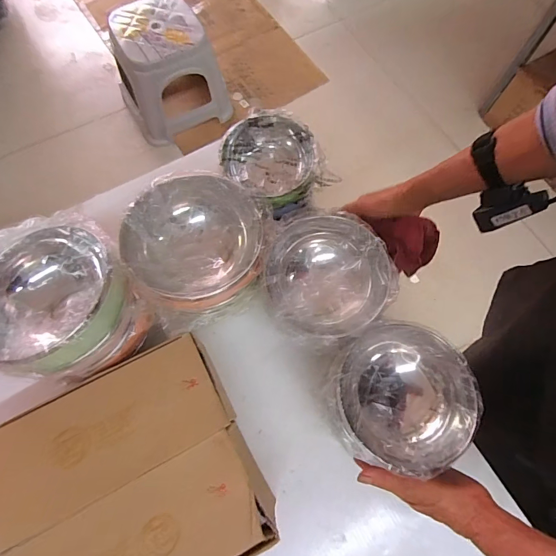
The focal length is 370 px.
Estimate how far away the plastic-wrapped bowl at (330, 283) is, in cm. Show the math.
Endpoints: (262, 275), (399, 275)
True span ≈ 17.1 cm
Span in the image = 399 - 262 = 137 px
Depth = focal length · true span / span in the image = 370 · 17.1 / 137 = 46.2 cm
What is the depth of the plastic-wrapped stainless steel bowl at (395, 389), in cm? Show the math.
Endpoints: (406, 322), (406, 476)
True span ≈ 17.9 cm
Span in the image = 476 - 322 = 154 px
Depth = focal length · true span / span in the image = 370 · 17.9 / 154 = 43.0 cm
